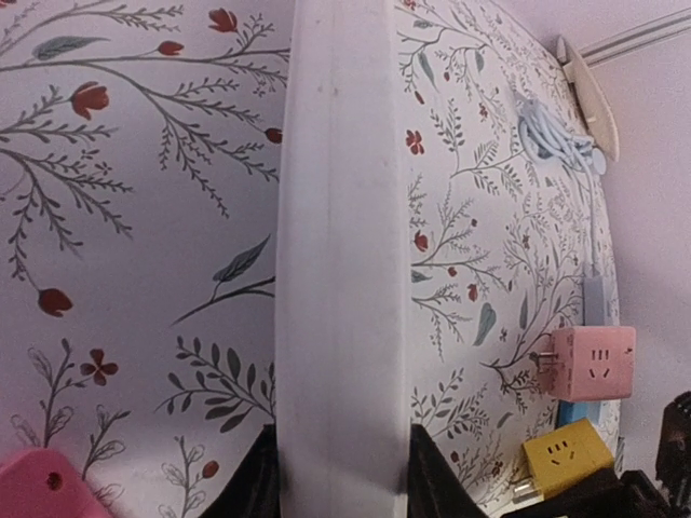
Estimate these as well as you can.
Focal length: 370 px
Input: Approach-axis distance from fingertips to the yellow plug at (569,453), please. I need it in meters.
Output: 0.064 m.
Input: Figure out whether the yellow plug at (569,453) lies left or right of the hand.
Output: Right.
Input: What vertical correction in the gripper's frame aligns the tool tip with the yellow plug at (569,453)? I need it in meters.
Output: 0.136 m down.
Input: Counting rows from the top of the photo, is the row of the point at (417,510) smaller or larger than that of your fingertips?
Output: Larger.
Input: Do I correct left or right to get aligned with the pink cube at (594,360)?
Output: Right.
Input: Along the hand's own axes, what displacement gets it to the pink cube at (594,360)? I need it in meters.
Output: 0.193 m right; 0.085 m down; 0.110 m forward.
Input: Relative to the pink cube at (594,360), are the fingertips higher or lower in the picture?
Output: Lower.
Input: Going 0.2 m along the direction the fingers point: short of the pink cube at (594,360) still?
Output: No.
